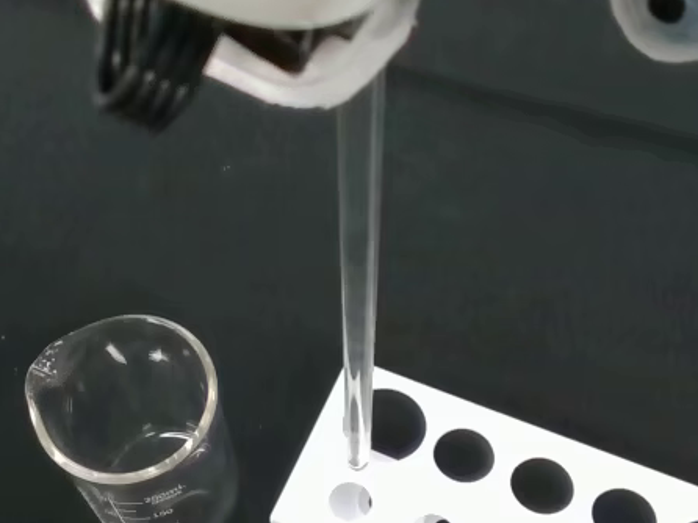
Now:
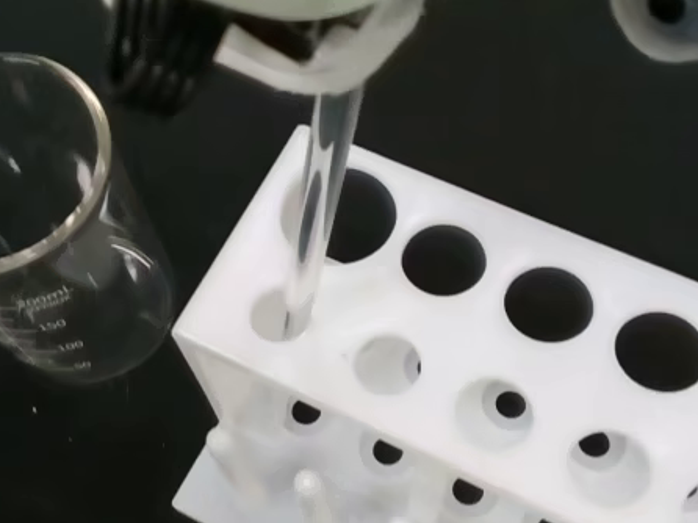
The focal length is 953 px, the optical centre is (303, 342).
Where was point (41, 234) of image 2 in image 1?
[133, 436]
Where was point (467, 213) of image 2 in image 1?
[477, 421]
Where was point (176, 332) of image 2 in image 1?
[272, 519]
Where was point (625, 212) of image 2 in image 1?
[580, 401]
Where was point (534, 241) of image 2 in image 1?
[528, 440]
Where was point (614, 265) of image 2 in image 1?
[586, 456]
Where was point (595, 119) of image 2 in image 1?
[550, 330]
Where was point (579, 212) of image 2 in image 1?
[546, 402]
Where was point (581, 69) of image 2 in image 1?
[536, 291]
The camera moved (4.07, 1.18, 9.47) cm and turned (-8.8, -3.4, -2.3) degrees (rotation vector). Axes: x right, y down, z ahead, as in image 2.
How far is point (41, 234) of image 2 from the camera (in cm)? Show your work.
Same point in image 1: (133, 436)
Lens distortion: small
Without the rotation = (133, 436) rotated by (8.8, 3.4, 2.3) degrees = (191, 283)
Disparity in x = 191 − 41 = 150 px
Pixels from centre = 191 − 303 = -112 px
Depth = (focal length × move right − pixels from centre × move ahead) ÷ disparity = (953 × 4.07 − (-112) × 9.47) ÷ 150 = (3878.71 − (-1060.64)) ÷ 150 = 4939.35 ÷ 150 = 32.9 cm
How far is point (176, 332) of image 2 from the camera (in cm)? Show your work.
Same point in image 1: (272, 519)
Lens distortion: small
Without the rotation = (272, 519) rotated by (8.8, 3.4, 2.3) degrees = (325, 370)
Disparity in x = 325 − 176 = 149 px
Pixels from centre = 325 − 303 = 22 px
Depth = (focal length × move right − pixels from centre × move ahead) ÷ disparity = (953 × 4.07 − 22 × 9.47) ÷ 149 = (3878.71 − 208.34) ÷ 149 = 3670.37 ÷ 149 = 24.6 cm
